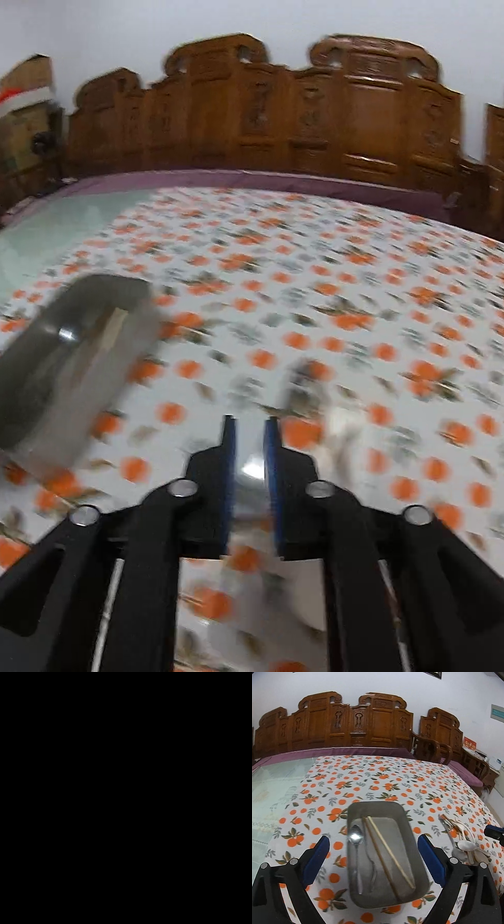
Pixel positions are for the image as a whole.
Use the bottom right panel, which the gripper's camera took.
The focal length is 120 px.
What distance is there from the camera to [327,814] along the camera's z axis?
0.288 metres

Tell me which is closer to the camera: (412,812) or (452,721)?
(412,812)

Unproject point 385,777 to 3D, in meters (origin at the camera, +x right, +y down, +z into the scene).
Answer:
(0.029, -0.080, 0.464)

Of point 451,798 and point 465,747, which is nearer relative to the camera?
point 451,798

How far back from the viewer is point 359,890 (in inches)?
6.27

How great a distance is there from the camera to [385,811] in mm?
284

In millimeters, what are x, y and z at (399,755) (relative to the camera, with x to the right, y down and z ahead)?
(203, -392, 1047)

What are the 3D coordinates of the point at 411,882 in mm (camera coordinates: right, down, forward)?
(66, 160, 178)

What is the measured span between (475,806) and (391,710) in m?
1.213

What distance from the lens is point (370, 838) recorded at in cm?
24.7

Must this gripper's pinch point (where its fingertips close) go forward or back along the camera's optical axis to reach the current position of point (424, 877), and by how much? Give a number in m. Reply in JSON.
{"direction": "forward", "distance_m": 0.026}

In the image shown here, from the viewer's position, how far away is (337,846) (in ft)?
0.735

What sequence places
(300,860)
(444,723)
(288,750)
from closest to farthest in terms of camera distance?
1. (300,860)
2. (288,750)
3. (444,723)

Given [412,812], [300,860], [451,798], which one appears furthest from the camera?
[451,798]

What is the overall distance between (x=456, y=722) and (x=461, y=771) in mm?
797

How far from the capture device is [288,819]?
0.821ft

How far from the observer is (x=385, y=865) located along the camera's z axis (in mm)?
204

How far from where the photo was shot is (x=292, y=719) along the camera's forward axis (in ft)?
2.891

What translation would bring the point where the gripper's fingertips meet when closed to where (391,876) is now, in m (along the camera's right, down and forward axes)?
(0.031, 0.105, 0.057)

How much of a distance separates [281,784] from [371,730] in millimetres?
1047

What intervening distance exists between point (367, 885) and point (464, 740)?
1.928 metres

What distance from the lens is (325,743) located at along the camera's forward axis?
43.10 inches

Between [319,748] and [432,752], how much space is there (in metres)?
1.071

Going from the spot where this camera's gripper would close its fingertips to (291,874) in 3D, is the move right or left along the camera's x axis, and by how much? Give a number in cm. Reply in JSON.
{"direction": "left", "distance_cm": 4.9}

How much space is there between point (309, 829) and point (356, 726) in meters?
1.173

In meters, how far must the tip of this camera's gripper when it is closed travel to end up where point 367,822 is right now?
0.155
